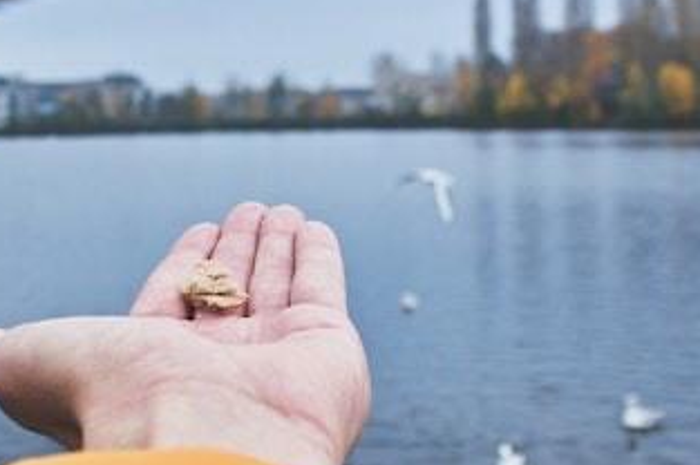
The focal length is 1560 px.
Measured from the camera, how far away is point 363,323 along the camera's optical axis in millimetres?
26312

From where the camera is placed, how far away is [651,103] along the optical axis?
7423cm

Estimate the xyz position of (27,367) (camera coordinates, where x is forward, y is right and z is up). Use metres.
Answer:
(1.70, -0.35, -0.15)

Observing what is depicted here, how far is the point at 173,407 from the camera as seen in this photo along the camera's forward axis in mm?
1434

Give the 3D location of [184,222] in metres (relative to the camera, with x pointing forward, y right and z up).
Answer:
(30.69, -3.27, 0.20)

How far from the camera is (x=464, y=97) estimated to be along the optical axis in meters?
71.2

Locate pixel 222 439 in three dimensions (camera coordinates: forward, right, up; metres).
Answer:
(1.39, -0.11, -0.18)

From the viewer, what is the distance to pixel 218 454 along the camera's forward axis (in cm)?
115

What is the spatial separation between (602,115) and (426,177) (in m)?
59.2

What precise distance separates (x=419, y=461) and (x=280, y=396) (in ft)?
56.5

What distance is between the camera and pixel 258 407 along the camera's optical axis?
4.86ft

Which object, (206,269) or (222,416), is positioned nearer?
(222,416)

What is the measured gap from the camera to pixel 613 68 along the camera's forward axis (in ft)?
258

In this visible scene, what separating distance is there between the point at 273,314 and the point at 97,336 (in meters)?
0.43

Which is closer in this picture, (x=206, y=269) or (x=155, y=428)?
(x=155, y=428)

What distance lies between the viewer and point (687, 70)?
76.5 meters

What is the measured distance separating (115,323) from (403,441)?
17844mm

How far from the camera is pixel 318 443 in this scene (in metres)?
1.51

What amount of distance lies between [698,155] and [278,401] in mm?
79034

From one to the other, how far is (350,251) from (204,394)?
33.5 meters
